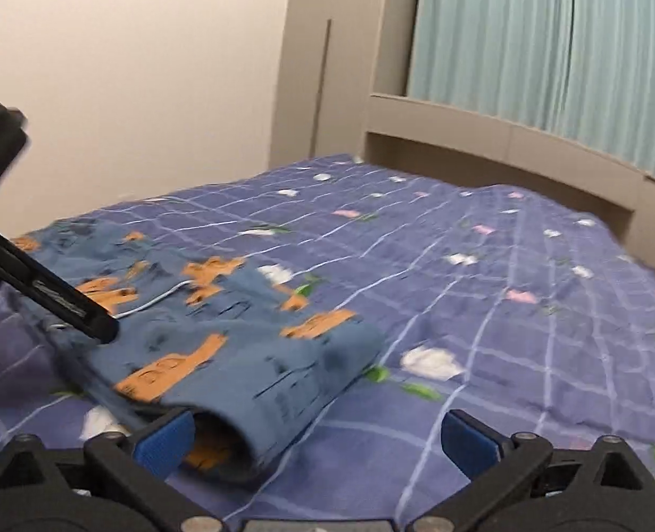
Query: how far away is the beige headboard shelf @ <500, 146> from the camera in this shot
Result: 160.2 centimeters
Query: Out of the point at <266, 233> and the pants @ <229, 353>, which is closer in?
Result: The pants @ <229, 353>
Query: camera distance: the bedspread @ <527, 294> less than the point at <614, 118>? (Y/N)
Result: Y
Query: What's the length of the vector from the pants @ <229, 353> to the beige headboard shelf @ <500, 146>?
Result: 172.3 centimeters
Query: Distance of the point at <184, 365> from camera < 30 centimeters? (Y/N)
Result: Y
